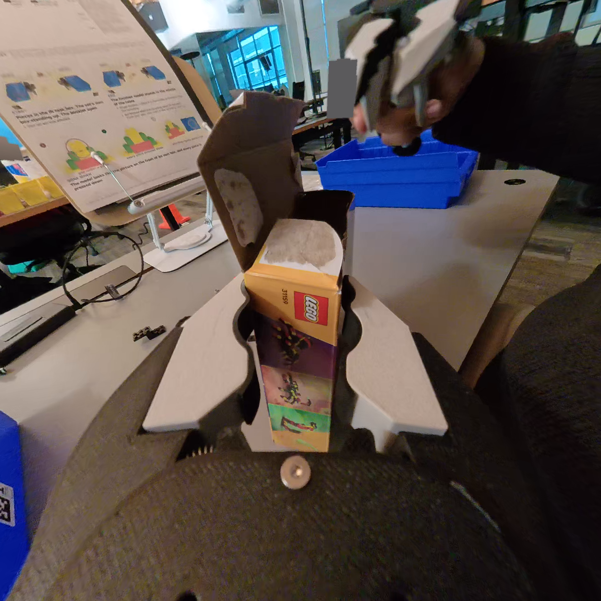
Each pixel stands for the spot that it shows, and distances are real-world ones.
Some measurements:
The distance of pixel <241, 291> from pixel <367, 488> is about 3 in.
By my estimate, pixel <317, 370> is 5 in from the camera.
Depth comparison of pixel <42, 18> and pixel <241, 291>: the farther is pixel <42, 18>.
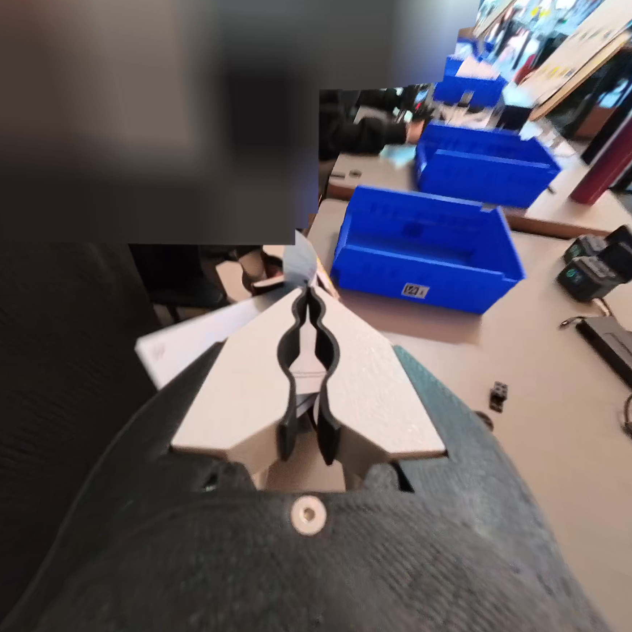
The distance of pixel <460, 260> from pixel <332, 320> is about 24 in.
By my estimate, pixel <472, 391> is 17 in from the camera.
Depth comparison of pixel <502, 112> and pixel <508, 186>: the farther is pixel <502, 112>.
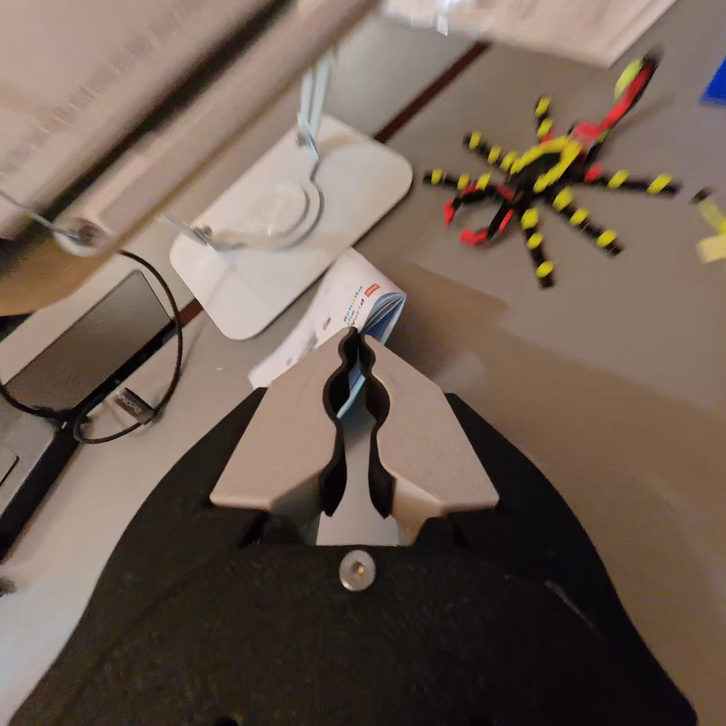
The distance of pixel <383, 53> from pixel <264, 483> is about 18 in.
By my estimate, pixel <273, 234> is 11 in from the camera.
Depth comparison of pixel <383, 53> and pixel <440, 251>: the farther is pixel <383, 53>.
